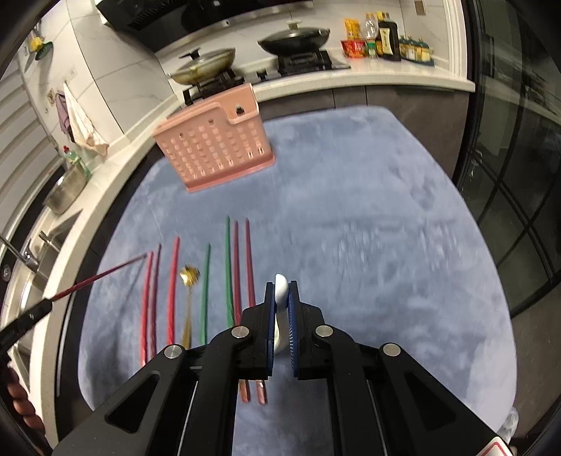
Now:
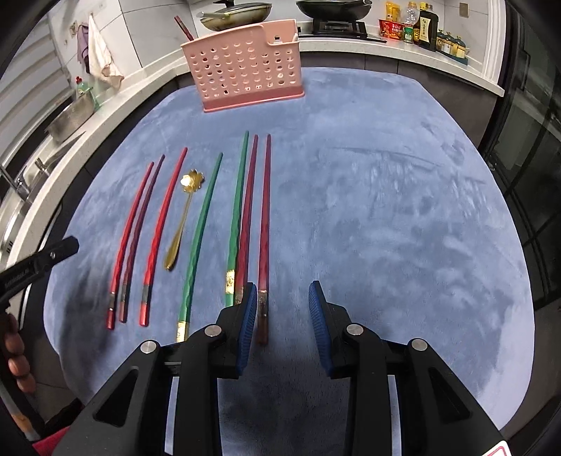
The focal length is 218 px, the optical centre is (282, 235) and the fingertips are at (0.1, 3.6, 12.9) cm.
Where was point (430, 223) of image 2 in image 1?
[395, 289]
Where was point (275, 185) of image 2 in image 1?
[257, 274]
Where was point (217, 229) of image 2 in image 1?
[217, 319]
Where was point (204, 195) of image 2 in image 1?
[201, 289]
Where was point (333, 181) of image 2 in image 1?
[305, 264]
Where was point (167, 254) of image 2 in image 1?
[182, 341]
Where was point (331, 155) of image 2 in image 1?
[302, 235]
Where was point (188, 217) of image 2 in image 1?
[192, 309]
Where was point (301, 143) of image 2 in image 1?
[275, 226]
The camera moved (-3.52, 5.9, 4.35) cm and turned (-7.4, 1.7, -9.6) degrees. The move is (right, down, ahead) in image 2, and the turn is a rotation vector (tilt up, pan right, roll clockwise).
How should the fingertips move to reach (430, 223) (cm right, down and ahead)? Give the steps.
Same point in image 1: (395, 289)
Lens distortion: too large to triangulate
Depth by eye: about 16.9 cm
Right of the camera: about 13.9 cm
Down from the camera: about -1.1 cm
From the fingertips = (right, down, depth) - fingertips = (13.9, -1.1, 16.9) - (0.1, 3.6, 12.9) = (13.8, -4.7, 4.0) cm
Would the fingertips close on that exact spot? no
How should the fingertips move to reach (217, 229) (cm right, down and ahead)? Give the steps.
Same point in image 1: (217, 319)
Lens distortion: too large to triangulate
Depth by eye: about 19.7 cm
Right of the camera = (x - centre x) * depth / focal length = (217 - 282) * 19.7 / 218 = -5.9 cm
Down from the camera = (y - centre y) * depth / focal length = (229 - 235) * 19.7 / 218 = -0.5 cm
From the fingertips = (right, down, depth) - fingertips = (-5.9, -0.5, 19.7) - (0.1, 3.6, 12.9) = (-6.0, -4.1, 6.8) cm
Would the fingertips close on that exact spot? no
